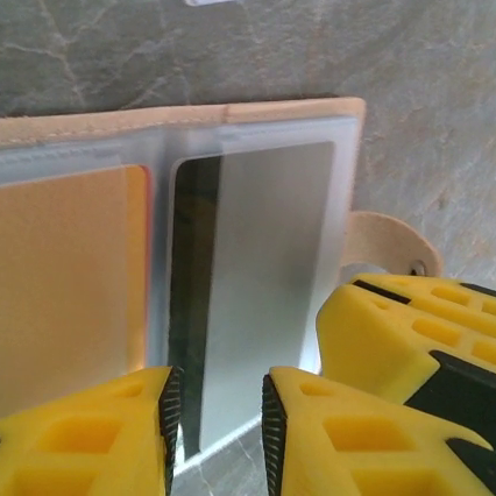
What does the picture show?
Yellow and black gripper fingers reach over a tan-edged holder with clear pockets containing cards, lying on a grey marbled surface.
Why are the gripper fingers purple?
They aren't purple; they're yellow and black.
What is the two-direction offset between the gripper axis and the tan card at (34, 287)?
3.3 centimetres to the left; 2.6 centimetres up
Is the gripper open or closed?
It's open.
Need depth of the tan card at (34, 287) from the camera.
around 8.1 centimetres
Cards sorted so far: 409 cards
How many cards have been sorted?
409 cards
